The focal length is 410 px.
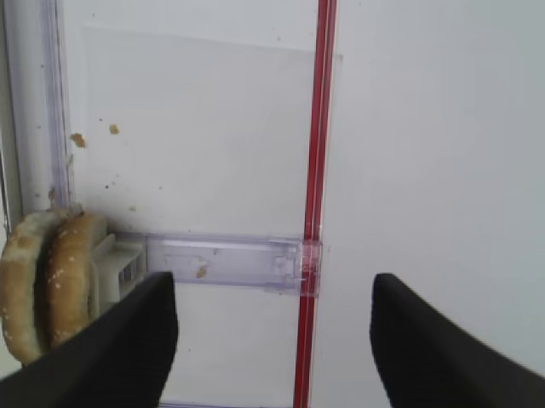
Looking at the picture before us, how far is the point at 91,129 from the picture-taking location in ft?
0.861

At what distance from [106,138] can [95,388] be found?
218 millimetres

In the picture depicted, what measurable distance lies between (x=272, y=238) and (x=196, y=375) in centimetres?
11.7

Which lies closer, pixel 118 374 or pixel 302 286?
pixel 118 374

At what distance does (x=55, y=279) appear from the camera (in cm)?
20.4

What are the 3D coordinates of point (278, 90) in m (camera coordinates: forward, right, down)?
(0.253, 0.002, -0.061)

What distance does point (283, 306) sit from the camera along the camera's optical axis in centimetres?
28.5

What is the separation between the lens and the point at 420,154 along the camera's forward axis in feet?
0.849

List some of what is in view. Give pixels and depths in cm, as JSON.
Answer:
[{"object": "counter", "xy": [426, 128], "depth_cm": 25.5}]

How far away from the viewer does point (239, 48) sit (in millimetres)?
248

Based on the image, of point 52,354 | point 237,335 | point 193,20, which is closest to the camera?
point 52,354

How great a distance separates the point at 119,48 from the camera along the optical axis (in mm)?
251

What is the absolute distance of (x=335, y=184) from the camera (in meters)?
0.265

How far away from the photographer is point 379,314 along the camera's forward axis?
110 mm

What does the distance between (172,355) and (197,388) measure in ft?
0.698

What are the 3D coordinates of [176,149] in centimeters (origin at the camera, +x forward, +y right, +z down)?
(26.3, -6.2, -2.7)

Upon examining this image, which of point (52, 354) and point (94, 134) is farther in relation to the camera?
point (94, 134)

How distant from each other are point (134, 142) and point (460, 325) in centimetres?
24.8
